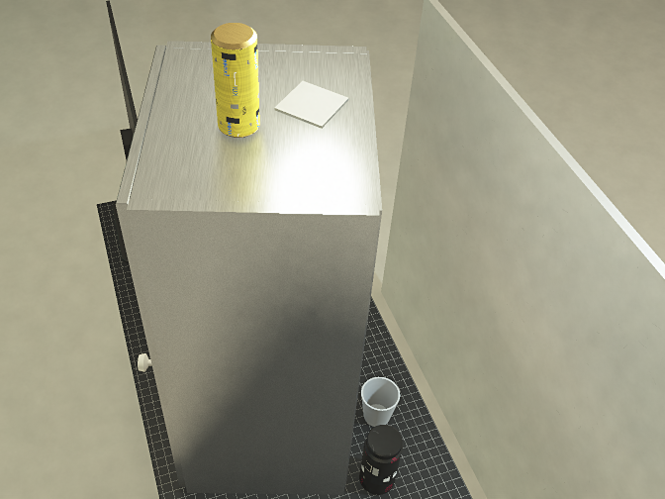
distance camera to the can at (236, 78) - 0.88 m
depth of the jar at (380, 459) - 1.30 m
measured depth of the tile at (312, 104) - 1.00 m
